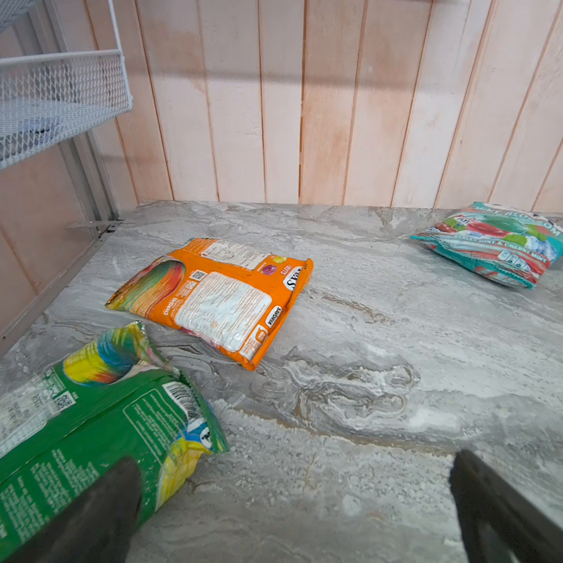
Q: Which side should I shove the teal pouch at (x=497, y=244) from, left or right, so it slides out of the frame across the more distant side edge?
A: right
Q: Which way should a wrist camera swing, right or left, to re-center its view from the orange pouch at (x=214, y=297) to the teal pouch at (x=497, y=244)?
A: right
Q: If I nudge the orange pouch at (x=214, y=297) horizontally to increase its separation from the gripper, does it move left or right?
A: left
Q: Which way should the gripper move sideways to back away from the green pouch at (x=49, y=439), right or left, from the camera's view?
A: right
